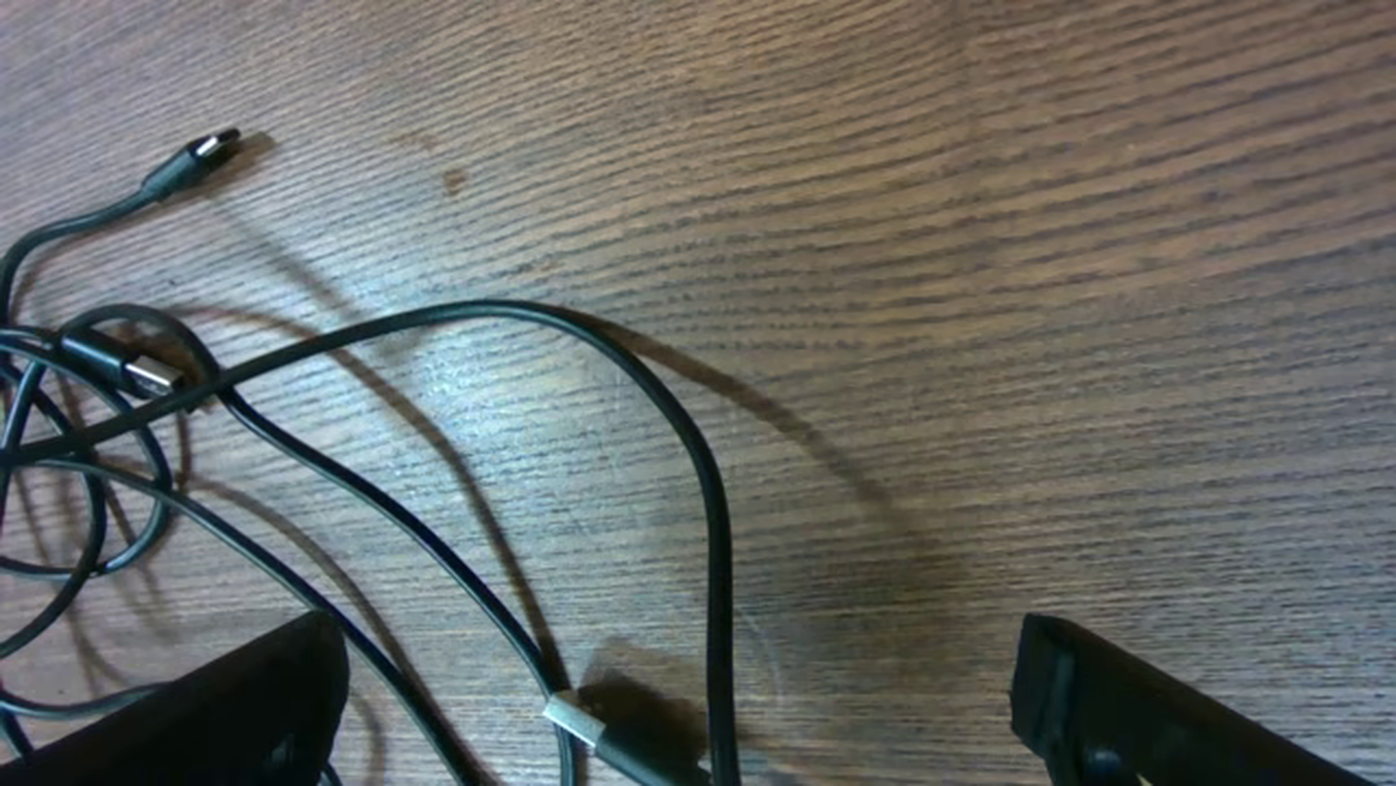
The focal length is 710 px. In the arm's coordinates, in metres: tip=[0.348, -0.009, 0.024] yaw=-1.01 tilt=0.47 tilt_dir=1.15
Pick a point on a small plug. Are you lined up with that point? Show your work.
Small plug: pixel (210, 151)
Going straight down, the gripper lands at: (744, 574)
Gap right in the image ≈ -0.122 m
Gap up in the image ≈ 0.085 m
Image right, in the arm's axes = (cos(yaw), sin(yaw)) = (cos(-1.01), sin(-1.01)) = (0.532, -0.847)
Image up, in the arm's axes = (-sin(yaw), cos(yaw)) = (0.847, 0.532)
Move = gap right × image right + gap up × image up = -0.122 × (0.532, -0.847) + 0.085 × (0.847, 0.532) = (0.007, 0.149) m
New position = tip + move = (0.348, -0.009) + (0.007, 0.149) = (0.355, 0.140) m
Length of the move = √(0.007² + 0.149²) = 0.149 m
Lined up (within 0.02 m)? 0.149 ≥ 0.02, so no
